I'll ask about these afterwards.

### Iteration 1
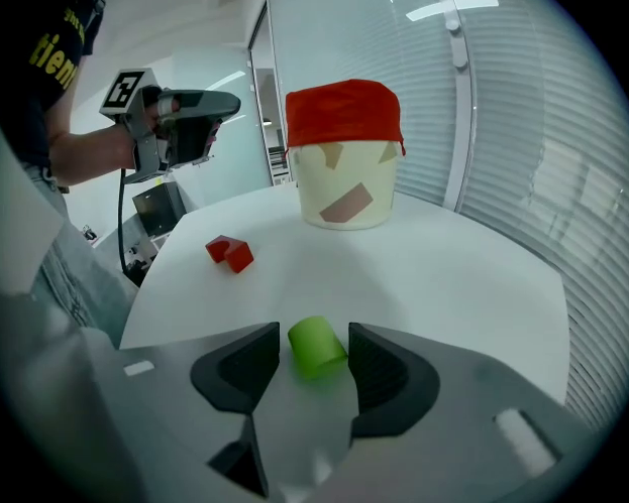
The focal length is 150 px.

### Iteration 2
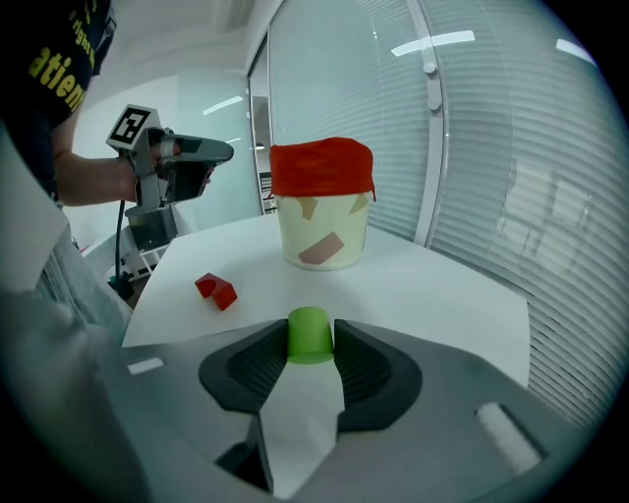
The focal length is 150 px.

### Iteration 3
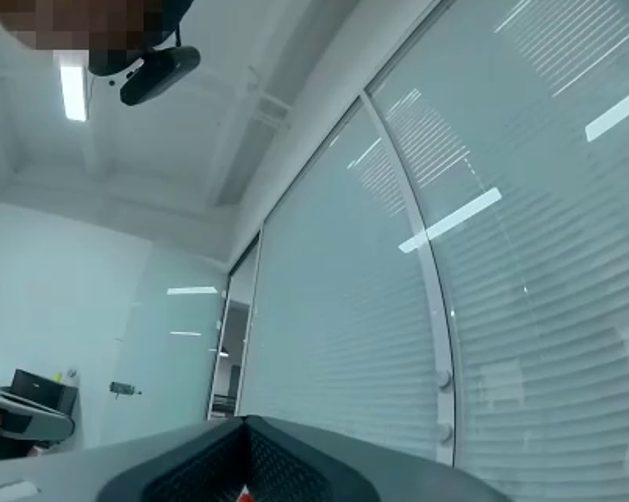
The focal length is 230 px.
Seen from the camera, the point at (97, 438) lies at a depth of 951 mm.
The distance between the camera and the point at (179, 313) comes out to 1779 mm.
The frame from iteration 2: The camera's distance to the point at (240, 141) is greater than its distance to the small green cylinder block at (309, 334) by 1341 mm.
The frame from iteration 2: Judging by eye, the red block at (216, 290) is 174 mm from the camera.
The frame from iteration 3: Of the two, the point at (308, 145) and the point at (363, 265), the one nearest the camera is the point at (363, 265).
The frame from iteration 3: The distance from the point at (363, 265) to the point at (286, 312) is 451 mm.
